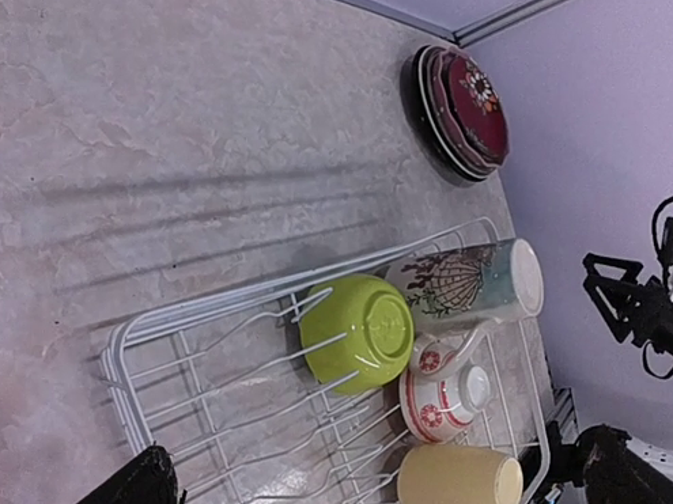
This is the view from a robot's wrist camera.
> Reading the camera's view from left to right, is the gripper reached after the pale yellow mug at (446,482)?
no
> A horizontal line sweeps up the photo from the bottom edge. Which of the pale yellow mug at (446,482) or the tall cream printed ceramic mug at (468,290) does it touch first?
the pale yellow mug
